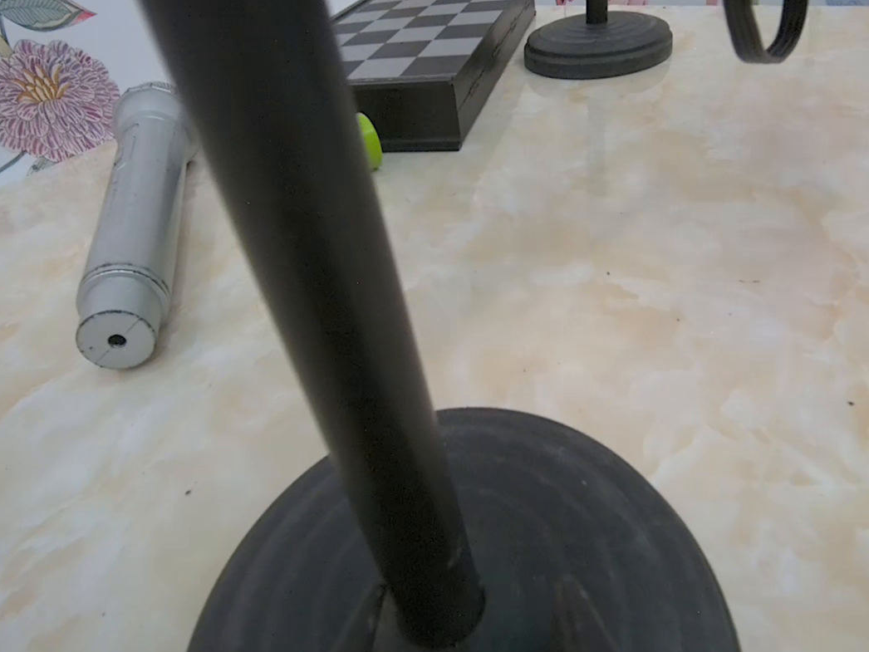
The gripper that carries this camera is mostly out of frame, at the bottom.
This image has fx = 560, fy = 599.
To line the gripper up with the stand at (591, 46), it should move 85 millimeters to the right and 57 millimeters up.
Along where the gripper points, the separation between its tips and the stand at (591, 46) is 379 millimeters.
